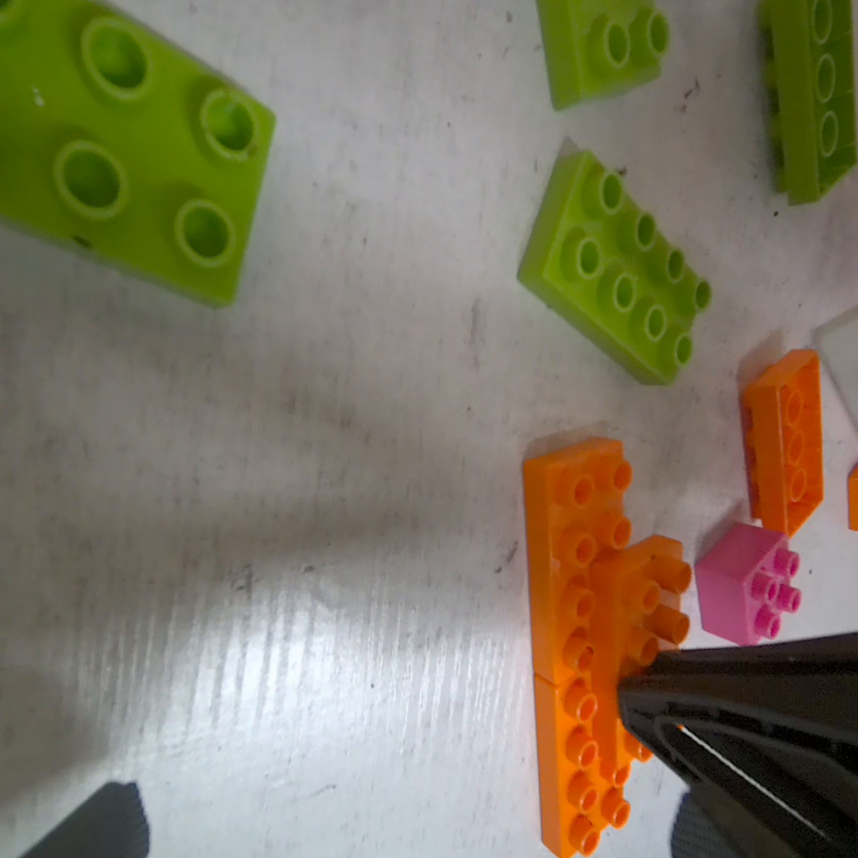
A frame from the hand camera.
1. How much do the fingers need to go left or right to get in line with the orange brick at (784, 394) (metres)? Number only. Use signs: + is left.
-0.139
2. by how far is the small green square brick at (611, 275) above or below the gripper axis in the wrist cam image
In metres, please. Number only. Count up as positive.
0.071
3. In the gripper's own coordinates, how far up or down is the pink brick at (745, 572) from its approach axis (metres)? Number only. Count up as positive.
-0.026
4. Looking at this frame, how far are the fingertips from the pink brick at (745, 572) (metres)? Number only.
0.162
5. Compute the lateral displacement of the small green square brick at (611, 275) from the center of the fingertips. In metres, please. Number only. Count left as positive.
-0.051
